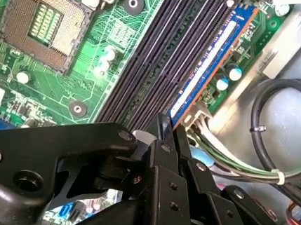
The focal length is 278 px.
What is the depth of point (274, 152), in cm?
22.5
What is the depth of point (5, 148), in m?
0.076
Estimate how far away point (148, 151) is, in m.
0.123
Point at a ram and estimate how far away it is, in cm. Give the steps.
Location: (212, 62)
Endpoints: (172, 120), (247, 7)
Span in the image = sqrt((247 - 172)^2 + (120 - 7)^2) = 136 px
Physical span ≈ 7.6 cm
Distance from the camera = focal length * physical span / span in the image = 278 * 7.6 / 136 = 15.5 cm
